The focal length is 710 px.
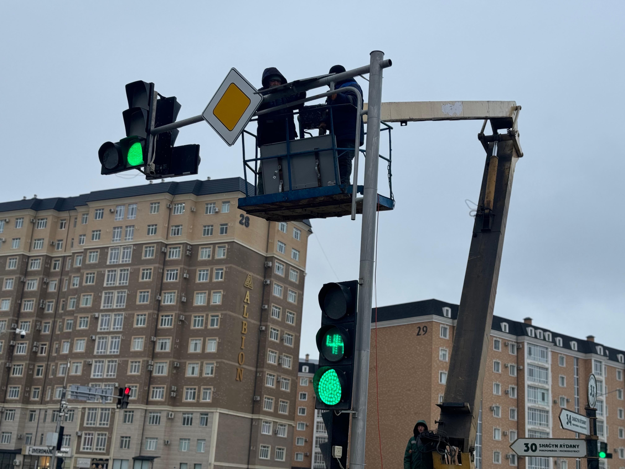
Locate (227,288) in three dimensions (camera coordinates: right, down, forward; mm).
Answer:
(-8189, 5213, 68250)

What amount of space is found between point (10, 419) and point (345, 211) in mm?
76727

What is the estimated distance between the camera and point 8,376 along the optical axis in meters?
78.4

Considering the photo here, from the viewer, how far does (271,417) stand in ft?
229

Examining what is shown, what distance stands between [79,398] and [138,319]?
24471 millimetres

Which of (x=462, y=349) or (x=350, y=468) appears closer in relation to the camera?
(x=350, y=468)

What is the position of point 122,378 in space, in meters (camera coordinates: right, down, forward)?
(-18.43, 13.93, 68.44)

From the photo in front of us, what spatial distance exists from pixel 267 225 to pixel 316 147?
6479 centimetres

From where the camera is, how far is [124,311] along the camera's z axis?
7125cm

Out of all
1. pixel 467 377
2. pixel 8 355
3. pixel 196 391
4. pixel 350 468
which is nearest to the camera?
pixel 350 468

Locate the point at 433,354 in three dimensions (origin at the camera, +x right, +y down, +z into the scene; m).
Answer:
(13.14, 13.06, 76.75)

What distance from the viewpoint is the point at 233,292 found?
68.4m

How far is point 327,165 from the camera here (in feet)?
31.4

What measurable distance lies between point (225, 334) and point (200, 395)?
19.7 feet

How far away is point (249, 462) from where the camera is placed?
2635 inches

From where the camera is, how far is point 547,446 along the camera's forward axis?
1302 centimetres

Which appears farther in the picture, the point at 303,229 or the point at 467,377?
the point at 303,229

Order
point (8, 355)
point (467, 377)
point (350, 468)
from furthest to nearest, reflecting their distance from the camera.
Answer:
point (8, 355), point (467, 377), point (350, 468)

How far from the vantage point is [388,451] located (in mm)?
79438

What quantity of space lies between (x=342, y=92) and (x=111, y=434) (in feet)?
211

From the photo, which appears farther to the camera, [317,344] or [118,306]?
[118,306]

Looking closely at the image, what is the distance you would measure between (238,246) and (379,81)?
62277 millimetres

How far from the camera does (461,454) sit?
10922 mm
